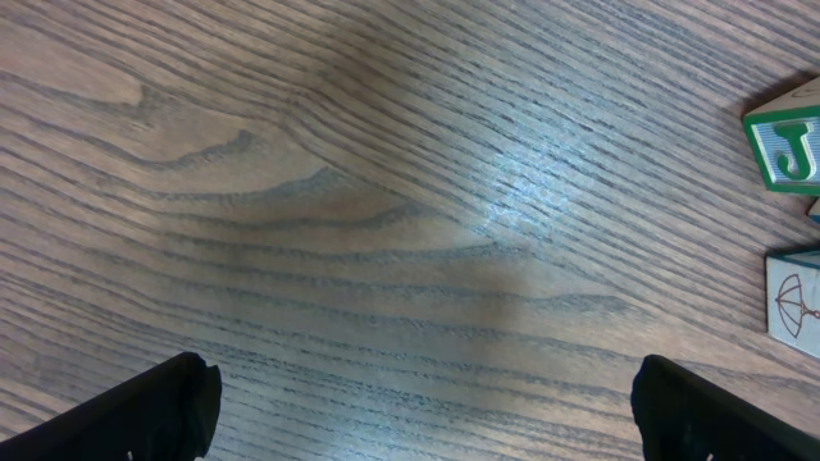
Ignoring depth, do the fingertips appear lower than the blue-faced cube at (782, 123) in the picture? Yes.
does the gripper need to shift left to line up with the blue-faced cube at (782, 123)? No.
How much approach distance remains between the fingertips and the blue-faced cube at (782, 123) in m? 0.057
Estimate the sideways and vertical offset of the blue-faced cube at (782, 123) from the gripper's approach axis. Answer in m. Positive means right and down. 0.114, -0.046
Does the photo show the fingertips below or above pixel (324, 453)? Above.
